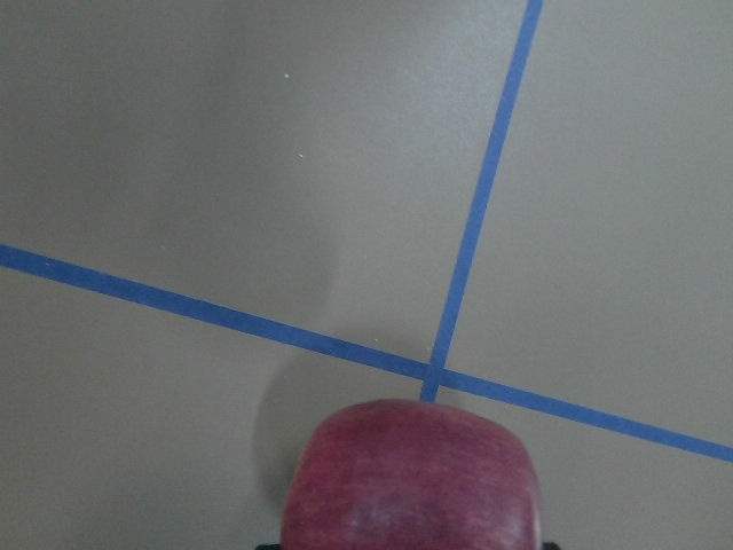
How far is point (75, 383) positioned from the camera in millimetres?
261

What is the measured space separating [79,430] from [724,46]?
47.4 centimetres

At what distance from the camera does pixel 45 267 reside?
25.7 cm

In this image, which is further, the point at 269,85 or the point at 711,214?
the point at 711,214

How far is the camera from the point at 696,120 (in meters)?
0.366

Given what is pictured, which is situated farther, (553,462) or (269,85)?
(553,462)

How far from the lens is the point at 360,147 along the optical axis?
0.986ft

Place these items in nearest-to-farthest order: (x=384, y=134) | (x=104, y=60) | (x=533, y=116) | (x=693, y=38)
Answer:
(x=104, y=60) < (x=384, y=134) < (x=533, y=116) < (x=693, y=38)

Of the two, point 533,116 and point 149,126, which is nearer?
point 149,126

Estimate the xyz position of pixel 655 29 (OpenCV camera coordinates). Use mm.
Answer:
(194, -167, 356)

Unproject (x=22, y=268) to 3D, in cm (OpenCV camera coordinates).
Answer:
(-16.5, -0.4, 25.5)

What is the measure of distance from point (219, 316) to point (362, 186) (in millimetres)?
106

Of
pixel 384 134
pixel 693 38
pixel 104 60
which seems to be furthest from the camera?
pixel 693 38

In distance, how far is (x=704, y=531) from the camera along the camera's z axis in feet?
1.218

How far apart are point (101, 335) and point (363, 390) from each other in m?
0.140

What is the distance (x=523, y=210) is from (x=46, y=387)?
28.0 cm

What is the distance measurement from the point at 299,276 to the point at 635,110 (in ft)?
0.816

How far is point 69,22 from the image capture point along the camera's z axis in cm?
26.0

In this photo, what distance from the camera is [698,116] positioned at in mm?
366

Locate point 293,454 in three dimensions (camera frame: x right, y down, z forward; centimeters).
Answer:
(-4.0, 9.7, 29.1)

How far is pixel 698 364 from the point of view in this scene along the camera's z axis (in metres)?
0.368

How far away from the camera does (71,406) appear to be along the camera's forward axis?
0.260m

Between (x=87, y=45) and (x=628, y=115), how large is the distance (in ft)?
1.059
